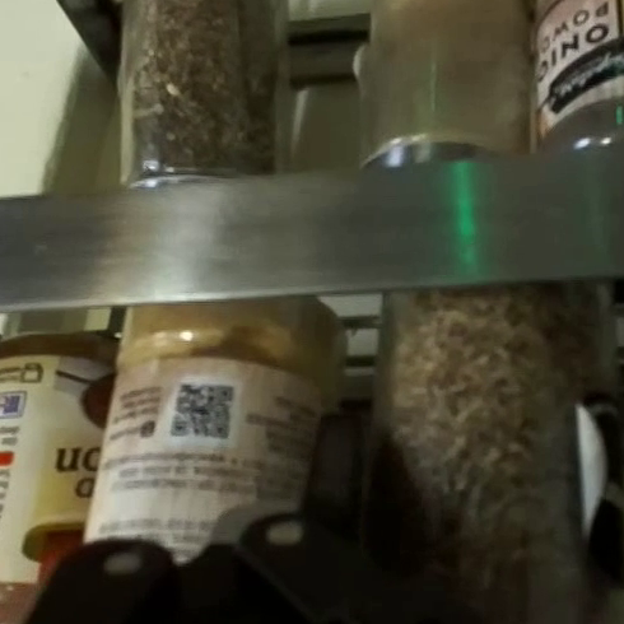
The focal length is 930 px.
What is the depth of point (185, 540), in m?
0.149
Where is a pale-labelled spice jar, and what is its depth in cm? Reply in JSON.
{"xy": [445, 74], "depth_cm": 22.4}
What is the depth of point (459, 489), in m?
0.144
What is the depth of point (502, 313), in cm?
15.2
